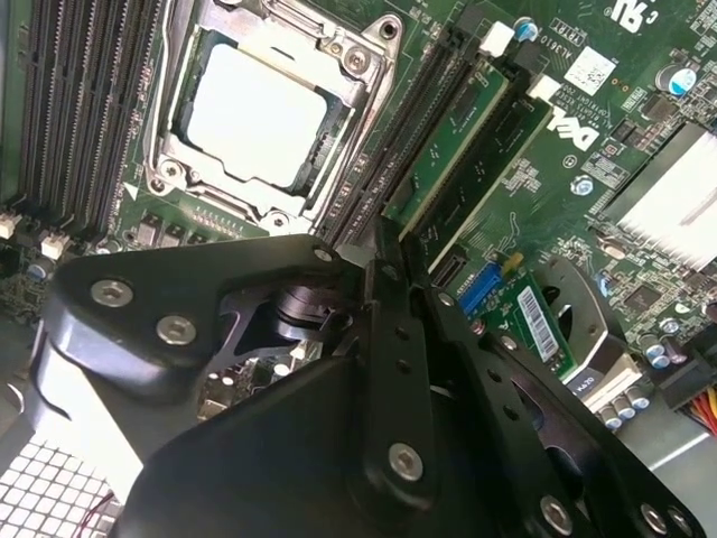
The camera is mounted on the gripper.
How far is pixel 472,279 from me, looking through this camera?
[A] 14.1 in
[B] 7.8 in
[B] 7.8 in
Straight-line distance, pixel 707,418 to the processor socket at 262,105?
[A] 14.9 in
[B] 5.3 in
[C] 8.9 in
[C] 8.9 in
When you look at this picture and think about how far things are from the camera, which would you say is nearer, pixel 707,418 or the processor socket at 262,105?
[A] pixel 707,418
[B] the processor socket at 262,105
[B] the processor socket at 262,105
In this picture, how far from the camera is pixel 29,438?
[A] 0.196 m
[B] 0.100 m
[A] 0.196 m
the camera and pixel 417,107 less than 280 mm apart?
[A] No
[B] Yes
[B] Yes
